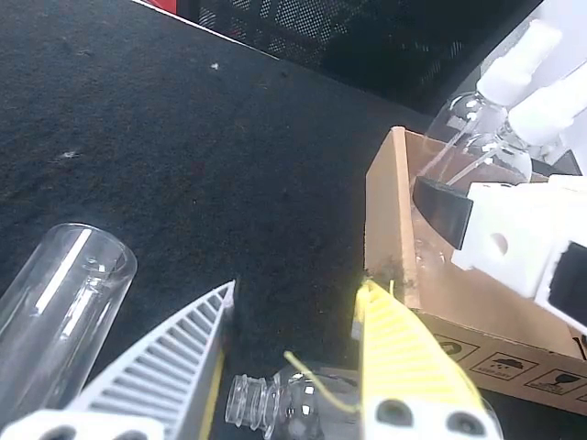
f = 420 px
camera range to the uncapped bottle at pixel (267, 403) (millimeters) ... 169
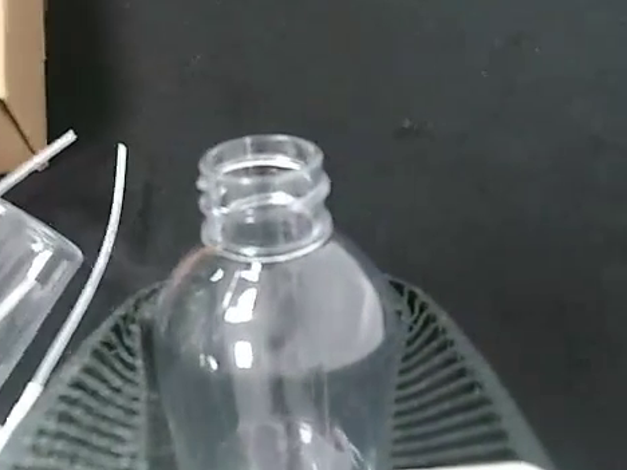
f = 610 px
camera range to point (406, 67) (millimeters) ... 268
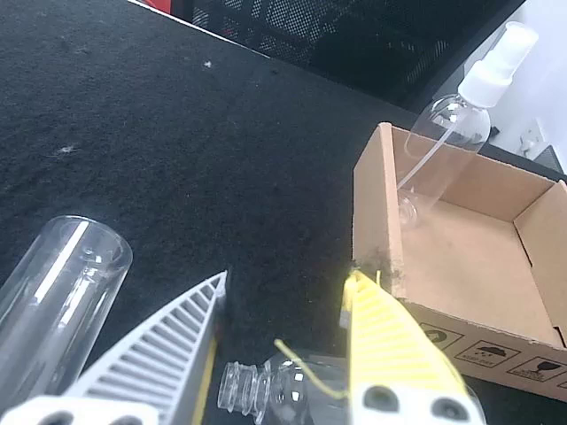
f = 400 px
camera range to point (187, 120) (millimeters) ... 293
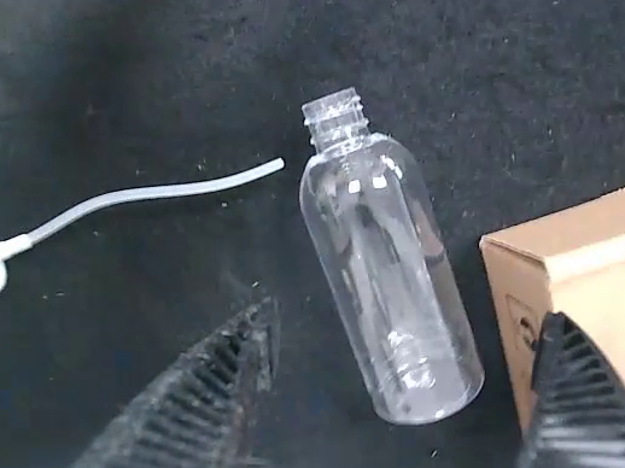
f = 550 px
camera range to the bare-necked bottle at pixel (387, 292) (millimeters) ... 184
